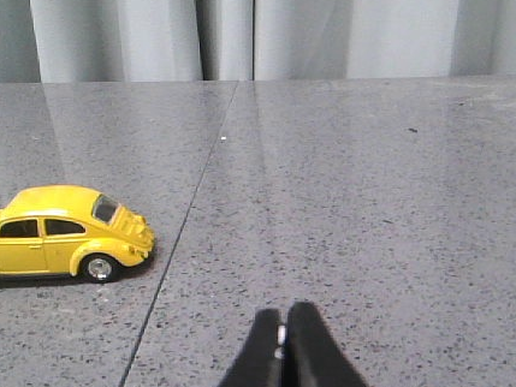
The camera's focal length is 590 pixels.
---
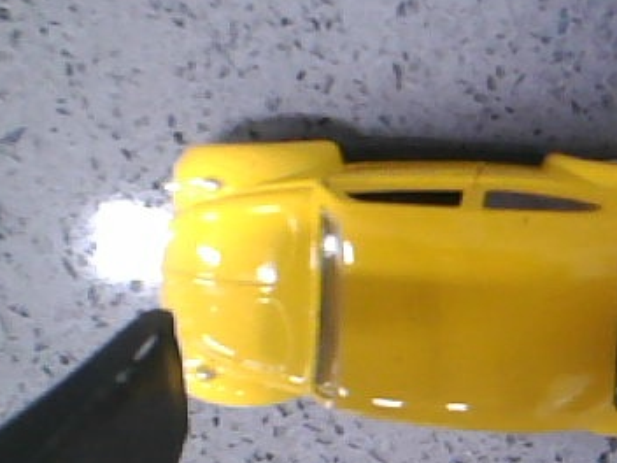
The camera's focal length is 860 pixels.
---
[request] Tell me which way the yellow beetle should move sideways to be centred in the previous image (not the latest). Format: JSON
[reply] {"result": "right"}
